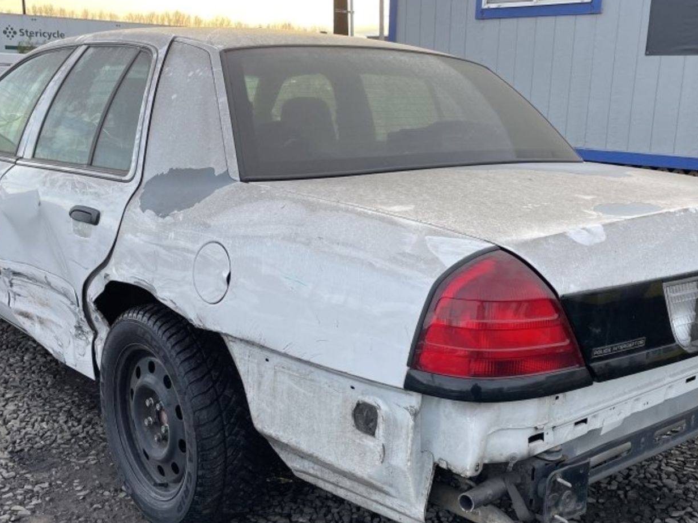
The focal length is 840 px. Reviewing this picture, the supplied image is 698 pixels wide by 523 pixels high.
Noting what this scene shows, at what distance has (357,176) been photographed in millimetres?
2726

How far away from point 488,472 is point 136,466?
1457 millimetres

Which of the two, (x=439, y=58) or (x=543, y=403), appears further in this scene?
(x=439, y=58)

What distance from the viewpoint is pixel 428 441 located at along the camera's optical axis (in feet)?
6.67

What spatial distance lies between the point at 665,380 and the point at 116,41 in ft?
7.97

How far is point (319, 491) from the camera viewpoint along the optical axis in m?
3.16

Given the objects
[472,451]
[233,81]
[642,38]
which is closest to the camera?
[472,451]

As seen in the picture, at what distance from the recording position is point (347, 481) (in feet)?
7.44

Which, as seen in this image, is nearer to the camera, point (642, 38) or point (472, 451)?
point (472, 451)

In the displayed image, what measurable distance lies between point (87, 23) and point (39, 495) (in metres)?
40.3

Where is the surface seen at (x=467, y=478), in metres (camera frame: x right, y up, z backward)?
(0.30, -0.55, -2.10)

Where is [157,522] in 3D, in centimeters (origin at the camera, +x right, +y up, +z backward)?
(-64, -87, -279)

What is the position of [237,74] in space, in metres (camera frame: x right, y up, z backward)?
(-0.37, 0.62, -2.88)

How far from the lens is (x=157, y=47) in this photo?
3.14 meters

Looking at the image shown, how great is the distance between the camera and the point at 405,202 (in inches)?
92.7

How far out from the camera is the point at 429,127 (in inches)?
126

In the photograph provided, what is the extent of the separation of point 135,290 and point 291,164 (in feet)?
2.43

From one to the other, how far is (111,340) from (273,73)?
3.56 ft

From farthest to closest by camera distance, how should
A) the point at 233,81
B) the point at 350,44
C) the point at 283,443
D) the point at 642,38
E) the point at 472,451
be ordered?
the point at 642,38 → the point at 350,44 → the point at 233,81 → the point at 283,443 → the point at 472,451

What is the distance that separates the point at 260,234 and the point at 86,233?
1003 mm

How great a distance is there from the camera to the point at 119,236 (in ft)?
9.52

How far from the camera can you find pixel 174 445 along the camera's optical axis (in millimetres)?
2810

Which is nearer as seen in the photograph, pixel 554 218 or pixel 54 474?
pixel 554 218
